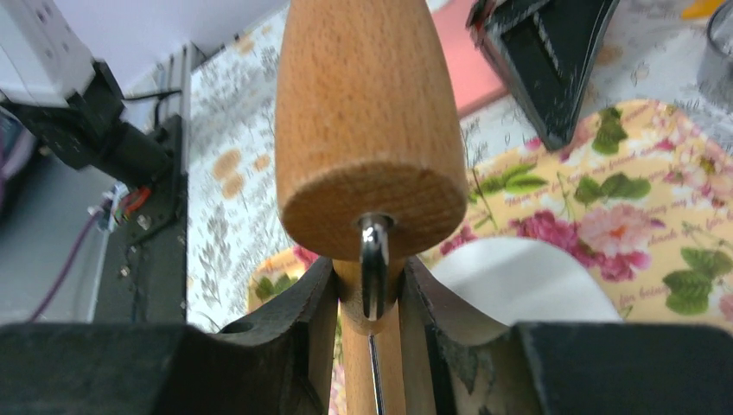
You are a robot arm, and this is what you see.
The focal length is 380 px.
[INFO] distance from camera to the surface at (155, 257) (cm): 38.0
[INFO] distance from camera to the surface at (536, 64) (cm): 20.8
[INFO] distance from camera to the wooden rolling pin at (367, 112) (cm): 7.4
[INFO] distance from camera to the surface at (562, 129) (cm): 21.9
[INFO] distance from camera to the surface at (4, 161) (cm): 66.4
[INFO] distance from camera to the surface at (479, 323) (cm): 7.5
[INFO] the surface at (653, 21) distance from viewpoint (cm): 25.5
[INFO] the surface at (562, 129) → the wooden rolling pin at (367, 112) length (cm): 18.6
